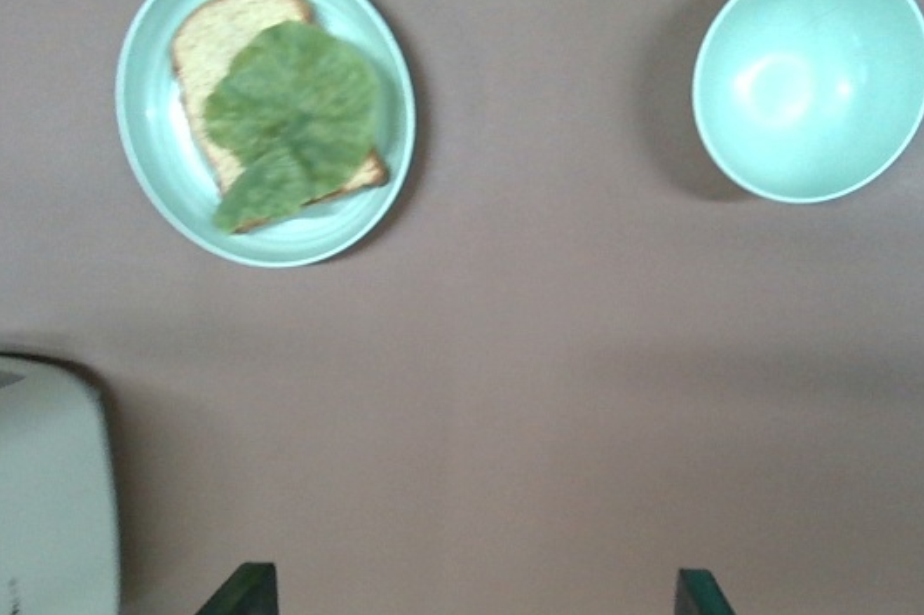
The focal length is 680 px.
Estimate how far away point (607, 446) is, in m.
0.51
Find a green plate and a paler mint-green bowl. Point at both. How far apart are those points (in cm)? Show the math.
Green plate: at (171, 169), depth ≈ 45.9 cm
Paler mint-green bowl: at (815, 63), depth ≈ 42.2 cm
Gap in the image plane ≈ 42.8 cm
Depth gap = 45.9 − 42.2 = 3.7 cm
Total distance = √(gap in the image plane² + depth gap²) = √(42.8² + 3.7²) = 43.0 cm
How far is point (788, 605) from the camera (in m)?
0.54
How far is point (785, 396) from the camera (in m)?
0.49
